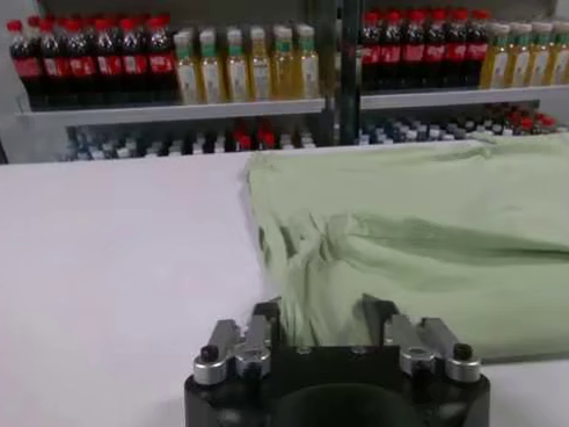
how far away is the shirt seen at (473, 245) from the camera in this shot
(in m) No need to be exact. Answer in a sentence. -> Judging by eye, the shirt seen at (473, 245) is 0.30 m from the camera.
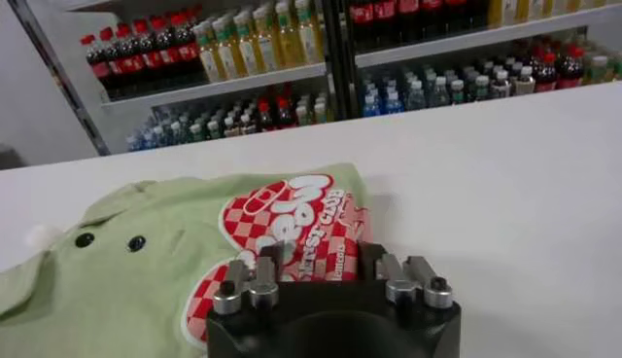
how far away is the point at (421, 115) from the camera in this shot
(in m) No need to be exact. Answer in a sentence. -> Judging by eye, the point at (421, 115) is 0.41 m from the camera.
